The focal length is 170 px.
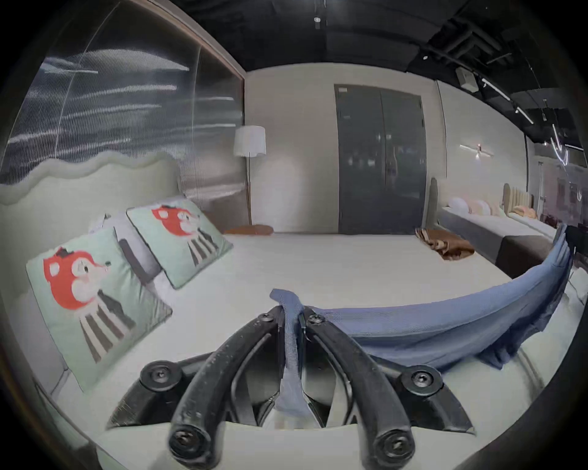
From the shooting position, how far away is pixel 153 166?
0.822 meters

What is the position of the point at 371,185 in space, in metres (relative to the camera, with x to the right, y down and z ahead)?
(1.137, -0.732, 2.351)

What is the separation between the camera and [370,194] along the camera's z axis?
2.398 meters

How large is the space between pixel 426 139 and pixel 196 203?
3.251 meters

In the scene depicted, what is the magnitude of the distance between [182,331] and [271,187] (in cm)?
237.4

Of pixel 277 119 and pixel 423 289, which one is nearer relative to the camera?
pixel 423 289

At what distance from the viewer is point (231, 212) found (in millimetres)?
2094

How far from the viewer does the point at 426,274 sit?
552 mm

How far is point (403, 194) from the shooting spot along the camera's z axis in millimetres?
2318

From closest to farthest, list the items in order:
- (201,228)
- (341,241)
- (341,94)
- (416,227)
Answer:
(201,228)
(341,241)
(341,94)
(416,227)

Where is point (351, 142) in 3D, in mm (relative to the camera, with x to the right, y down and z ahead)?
(808, -1323, 2189)

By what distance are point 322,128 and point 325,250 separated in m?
2.090

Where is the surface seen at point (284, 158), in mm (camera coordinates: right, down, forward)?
(-145, -1106, 2375)

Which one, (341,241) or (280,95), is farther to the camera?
(280,95)

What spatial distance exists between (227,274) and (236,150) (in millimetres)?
1532

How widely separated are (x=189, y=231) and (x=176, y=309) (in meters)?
0.368

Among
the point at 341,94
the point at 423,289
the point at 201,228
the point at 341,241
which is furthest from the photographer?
the point at 341,94

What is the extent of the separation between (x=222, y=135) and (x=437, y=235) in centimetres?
226.8

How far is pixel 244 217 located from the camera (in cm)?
243.3

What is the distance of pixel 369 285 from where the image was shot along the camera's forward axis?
0.543m

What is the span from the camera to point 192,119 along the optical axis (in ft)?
3.936

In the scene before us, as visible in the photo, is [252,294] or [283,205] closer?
[252,294]

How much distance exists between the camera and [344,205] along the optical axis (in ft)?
8.270
